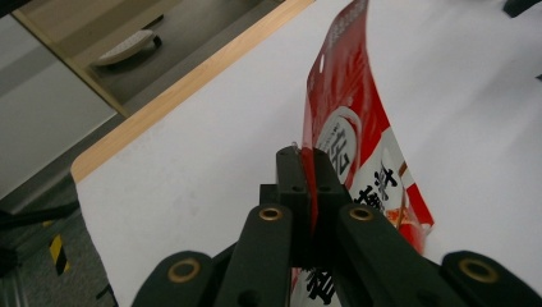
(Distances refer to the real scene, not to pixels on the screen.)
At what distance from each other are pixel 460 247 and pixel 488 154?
10.6cm

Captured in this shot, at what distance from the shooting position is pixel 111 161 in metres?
0.421

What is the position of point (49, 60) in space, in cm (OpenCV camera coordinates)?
(-91.2, -38.1, 112.9)

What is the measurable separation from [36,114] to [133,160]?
1.145m

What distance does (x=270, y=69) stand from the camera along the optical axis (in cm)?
44.2

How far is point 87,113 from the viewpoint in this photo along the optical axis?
1.332 m

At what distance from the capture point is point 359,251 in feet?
0.194

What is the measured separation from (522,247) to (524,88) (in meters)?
0.187

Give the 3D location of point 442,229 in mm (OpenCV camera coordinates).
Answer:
(159, 70, 255)

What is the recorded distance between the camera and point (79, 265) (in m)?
1.085

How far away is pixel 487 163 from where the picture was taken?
277mm

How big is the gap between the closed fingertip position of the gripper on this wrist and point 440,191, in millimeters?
228

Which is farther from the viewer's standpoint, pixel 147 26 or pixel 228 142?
pixel 147 26

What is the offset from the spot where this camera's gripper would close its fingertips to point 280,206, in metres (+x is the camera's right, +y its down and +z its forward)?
(-0.007, 0.007, -0.037)

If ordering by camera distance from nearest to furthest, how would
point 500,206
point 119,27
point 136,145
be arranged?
point 500,206
point 136,145
point 119,27

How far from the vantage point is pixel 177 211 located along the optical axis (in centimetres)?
34.4

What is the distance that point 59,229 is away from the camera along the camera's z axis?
120.9cm

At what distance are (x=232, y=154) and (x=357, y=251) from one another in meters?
0.318

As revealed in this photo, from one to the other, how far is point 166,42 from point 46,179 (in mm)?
1055

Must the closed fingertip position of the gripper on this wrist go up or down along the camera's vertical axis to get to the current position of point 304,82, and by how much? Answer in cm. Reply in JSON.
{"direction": "up", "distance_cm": 11.2}

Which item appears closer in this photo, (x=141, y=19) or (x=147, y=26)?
(x=141, y=19)

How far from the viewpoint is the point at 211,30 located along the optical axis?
1747 millimetres

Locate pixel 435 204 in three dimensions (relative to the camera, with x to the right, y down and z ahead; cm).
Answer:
(16.0, 4.9, 26.9)

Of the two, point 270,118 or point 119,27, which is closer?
point 270,118

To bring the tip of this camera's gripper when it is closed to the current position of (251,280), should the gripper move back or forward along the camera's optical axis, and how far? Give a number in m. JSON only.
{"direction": "back", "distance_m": 0.062}

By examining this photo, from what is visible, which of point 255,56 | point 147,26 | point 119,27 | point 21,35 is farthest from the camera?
point 147,26

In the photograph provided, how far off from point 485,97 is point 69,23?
1.422 meters
